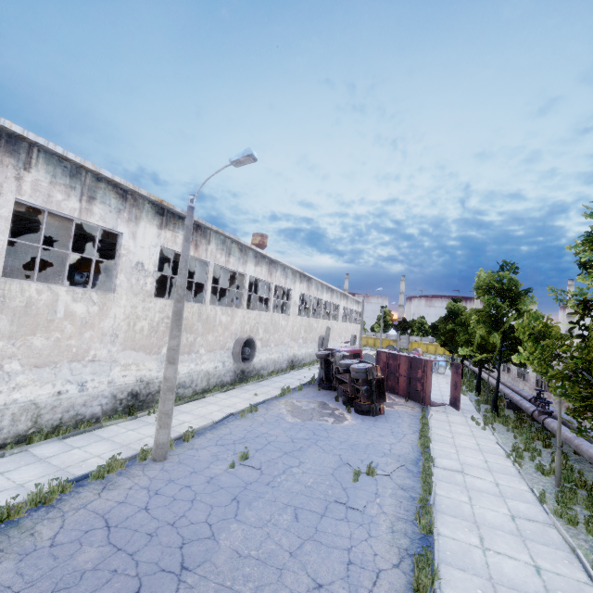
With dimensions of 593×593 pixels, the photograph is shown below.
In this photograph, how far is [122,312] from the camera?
42.8ft

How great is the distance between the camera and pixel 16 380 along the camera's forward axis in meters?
9.74

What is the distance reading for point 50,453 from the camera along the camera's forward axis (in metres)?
9.44

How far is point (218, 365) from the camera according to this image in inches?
760

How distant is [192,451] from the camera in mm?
10492

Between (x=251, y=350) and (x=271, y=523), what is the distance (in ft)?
50.6

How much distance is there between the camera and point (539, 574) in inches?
251

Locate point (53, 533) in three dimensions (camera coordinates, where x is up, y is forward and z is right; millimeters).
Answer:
(-5009, 6273, -5146)

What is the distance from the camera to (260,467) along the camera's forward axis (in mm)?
9836

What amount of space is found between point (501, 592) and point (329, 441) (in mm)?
7217

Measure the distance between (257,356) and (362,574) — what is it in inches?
724

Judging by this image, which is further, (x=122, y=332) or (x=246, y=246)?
(x=246, y=246)

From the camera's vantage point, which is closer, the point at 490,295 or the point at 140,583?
the point at 140,583

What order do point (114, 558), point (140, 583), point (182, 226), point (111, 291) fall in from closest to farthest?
point (140, 583)
point (114, 558)
point (111, 291)
point (182, 226)

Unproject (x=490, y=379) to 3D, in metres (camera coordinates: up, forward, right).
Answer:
(-7.65, 27.34, 17.90)

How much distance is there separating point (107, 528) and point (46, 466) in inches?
153

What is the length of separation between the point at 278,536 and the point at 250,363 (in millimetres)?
15138

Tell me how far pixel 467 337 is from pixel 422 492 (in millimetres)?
12095

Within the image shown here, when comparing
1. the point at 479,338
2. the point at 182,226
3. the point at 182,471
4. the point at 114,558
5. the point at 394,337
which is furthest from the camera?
the point at 394,337

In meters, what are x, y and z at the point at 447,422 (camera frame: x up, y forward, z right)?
(-7.14, 16.73, 8.55)

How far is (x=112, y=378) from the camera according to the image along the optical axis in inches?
503

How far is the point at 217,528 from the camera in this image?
6.85 m

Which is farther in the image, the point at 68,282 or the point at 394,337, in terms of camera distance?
the point at 394,337
